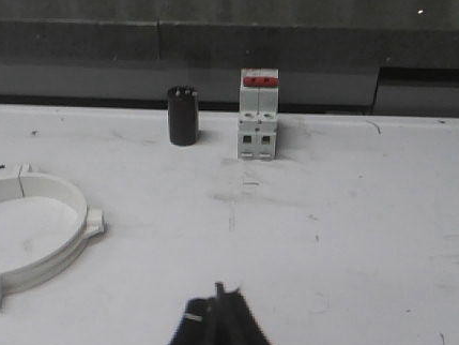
Quick question, how long is the dark cylinder at (182,98) (cm)? Digits only.
Answer:
5.7
What's the distance from my viewpoint to the dark cylinder at (182,98) (cm)? Digits only.
Answer:
50.1
How wide does the hand have to open to take the dark cylinder at (182,98) (cm)? Digits only.
Answer:
2.8
